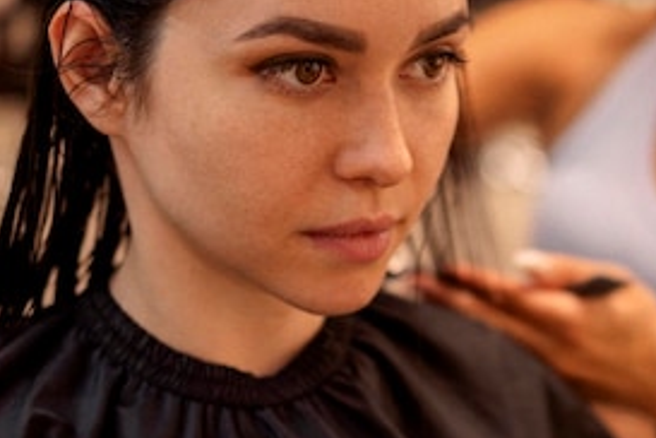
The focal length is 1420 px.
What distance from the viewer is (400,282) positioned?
3.41 ft

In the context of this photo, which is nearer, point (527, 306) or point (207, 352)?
point (207, 352)

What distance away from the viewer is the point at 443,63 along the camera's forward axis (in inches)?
30.7

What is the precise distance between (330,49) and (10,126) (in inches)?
173

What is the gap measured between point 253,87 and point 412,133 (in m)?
0.10

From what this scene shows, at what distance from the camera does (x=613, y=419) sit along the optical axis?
1190 mm

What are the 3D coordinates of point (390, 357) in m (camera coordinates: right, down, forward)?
(0.04, 0.09, 0.93)

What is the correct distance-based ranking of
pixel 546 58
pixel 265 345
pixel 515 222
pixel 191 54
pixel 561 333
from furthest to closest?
pixel 515 222 > pixel 546 58 > pixel 561 333 > pixel 265 345 > pixel 191 54

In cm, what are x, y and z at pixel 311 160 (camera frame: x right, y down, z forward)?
(-1, -3, 73)

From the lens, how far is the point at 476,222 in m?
1.07

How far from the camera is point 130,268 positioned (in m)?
0.84

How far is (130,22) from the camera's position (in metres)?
0.75

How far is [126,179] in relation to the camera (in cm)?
83

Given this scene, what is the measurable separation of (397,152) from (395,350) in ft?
0.80

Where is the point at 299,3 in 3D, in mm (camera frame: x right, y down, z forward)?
(-14, -105, 697)

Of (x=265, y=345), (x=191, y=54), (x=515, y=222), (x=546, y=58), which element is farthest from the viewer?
(x=515, y=222)

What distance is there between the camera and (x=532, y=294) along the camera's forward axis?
1.03 metres

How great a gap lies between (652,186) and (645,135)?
0.18ft

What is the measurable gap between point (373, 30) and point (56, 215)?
0.25 m

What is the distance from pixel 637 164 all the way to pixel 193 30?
2.21ft

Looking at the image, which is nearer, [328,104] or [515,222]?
[328,104]

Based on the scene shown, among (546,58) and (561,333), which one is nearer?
(561,333)

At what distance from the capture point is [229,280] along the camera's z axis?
2.69 feet
